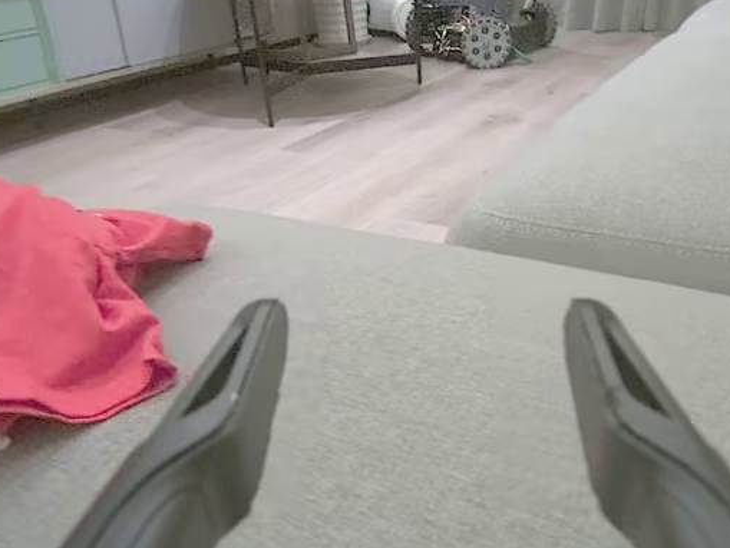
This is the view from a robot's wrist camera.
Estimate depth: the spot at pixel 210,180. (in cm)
178.5 cm

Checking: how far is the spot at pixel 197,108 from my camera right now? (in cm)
250.1 cm

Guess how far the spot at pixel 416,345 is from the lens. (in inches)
13.6 in

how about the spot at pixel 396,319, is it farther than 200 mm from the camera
Yes

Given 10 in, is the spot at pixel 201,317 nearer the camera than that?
No

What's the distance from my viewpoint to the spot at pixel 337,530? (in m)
0.245 m

